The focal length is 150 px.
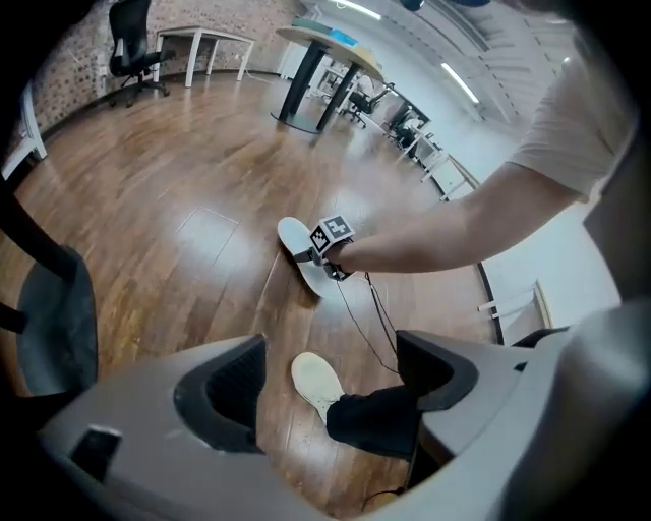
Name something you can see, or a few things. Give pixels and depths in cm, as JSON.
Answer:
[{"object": "held slipper", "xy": [294, 239], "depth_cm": 53.1}]

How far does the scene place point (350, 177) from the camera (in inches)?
43.78

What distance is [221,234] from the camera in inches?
18.51

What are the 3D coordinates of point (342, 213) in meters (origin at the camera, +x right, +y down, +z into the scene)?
(0.082, -0.262, 0.852)

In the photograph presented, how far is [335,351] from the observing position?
49.7cm

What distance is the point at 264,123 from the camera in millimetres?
921

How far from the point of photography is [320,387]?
404mm

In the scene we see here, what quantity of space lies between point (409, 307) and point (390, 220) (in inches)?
26.34

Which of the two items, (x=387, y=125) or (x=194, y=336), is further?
(x=387, y=125)

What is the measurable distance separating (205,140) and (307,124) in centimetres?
105.2

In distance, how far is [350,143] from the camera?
157.7 cm

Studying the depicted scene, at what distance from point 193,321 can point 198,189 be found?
503 millimetres

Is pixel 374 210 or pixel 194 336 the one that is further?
pixel 374 210

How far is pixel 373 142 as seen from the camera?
7.484ft

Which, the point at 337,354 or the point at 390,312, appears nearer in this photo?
the point at 337,354

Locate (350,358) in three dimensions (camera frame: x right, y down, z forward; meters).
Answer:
(0.084, 0.374, 0.511)

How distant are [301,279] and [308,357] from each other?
0.887ft

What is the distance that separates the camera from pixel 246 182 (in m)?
0.61
